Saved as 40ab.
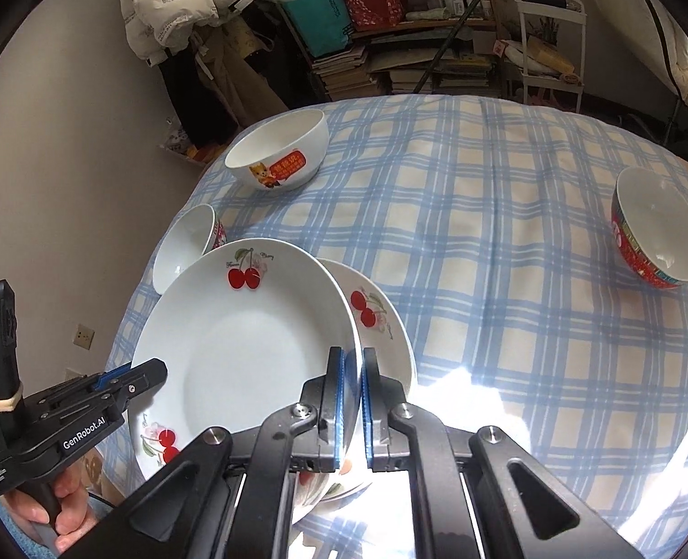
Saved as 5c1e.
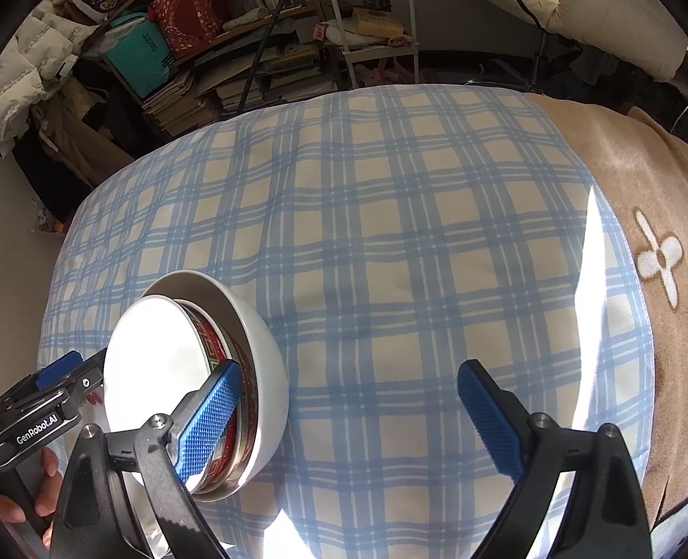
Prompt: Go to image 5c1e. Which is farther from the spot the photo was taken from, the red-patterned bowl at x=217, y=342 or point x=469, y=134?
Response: point x=469, y=134

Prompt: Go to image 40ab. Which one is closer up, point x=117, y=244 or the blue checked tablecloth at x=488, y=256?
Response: blue checked tablecloth at x=488, y=256

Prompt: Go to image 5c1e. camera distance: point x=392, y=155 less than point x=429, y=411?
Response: Nope.

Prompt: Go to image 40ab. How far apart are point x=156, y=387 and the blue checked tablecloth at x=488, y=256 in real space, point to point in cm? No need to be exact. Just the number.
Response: 27

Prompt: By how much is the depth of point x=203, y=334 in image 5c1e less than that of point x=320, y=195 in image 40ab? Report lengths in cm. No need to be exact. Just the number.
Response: 17

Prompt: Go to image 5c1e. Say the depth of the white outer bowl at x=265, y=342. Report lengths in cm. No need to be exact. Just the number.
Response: 13

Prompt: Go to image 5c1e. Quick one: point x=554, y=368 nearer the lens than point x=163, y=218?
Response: Yep.

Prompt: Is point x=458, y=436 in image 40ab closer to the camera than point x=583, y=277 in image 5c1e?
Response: Yep.

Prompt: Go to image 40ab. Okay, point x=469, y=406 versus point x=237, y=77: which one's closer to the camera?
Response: point x=469, y=406

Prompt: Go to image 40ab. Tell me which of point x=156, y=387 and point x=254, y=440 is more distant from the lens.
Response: point x=156, y=387

